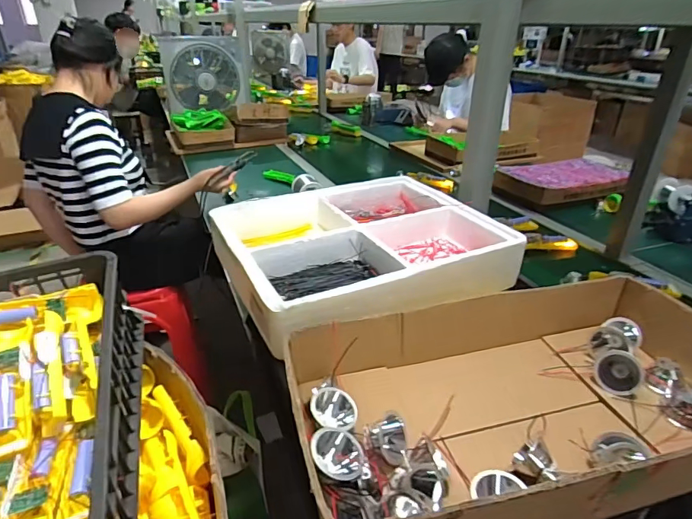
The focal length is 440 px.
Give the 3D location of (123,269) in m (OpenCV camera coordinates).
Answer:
(-0.697, 0.030, 1.394)

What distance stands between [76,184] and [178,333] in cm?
53.7

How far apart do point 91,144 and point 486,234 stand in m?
1.025

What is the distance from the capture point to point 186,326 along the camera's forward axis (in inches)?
57.05

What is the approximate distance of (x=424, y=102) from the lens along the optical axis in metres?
2.076

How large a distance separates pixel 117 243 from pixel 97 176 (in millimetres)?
276

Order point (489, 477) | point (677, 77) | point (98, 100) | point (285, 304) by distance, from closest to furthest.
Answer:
point (489, 477), point (285, 304), point (677, 77), point (98, 100)

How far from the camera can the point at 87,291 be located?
66.0 centimetres

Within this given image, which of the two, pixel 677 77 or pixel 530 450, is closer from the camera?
pixel 530 450

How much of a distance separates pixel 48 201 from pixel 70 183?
0.543 ft

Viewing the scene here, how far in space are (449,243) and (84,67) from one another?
113.6 cm

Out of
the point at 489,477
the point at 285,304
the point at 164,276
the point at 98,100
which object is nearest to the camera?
the point at 489,477

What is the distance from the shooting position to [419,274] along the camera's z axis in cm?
55.5

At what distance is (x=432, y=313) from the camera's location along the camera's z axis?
1.607ft

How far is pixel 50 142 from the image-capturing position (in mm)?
1204

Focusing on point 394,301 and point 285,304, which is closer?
point 285,304

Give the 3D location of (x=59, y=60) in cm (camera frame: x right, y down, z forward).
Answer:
(-78.1, -54.3, 121.3)

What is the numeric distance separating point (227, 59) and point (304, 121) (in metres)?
0.520

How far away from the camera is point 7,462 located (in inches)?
19.18

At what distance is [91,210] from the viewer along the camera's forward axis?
120.0 centimetres

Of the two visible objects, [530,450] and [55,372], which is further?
[55,372]

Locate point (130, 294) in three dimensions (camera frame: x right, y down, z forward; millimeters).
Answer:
(-676, 111, 1395)

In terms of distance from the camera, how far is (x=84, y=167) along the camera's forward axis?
1.152 metres
